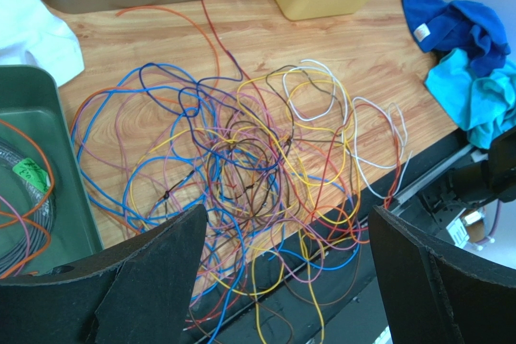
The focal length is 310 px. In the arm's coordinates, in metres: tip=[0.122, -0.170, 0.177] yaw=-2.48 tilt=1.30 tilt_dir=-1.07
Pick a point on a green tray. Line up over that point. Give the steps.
Green tray: at (17, 89)
Spot straight below the gripper: (195, 254)
Offset right in the picture ≈ -0.154 m
Offset up in the picture ≈ 0.105 m
Picture right, in the arm's axes = (cos(yaw), sin(yaw)) = (cos(-2.48), sin(-2.48)) = (-0.789, -0.614)
Picture up, in the arm's axes = (-sin(yaw), cos(yaw)) = (0.614, -0.789)
Move = offset right × picture right + offset up × picture up = -0.154 × (-0.789, -0.614) + 0.105 × (0.614, -0.789) = (0.186, 0.012) m
Goal = tip + move = (0.122, -0.170) + (0.186, 0.012) = (0.308, -0.158) m
Length of the move = √(0.186² + 0.012²) = 0.186 m
Already lined up (within 0.02 m)? 0.186 ≥ 0.02, so no
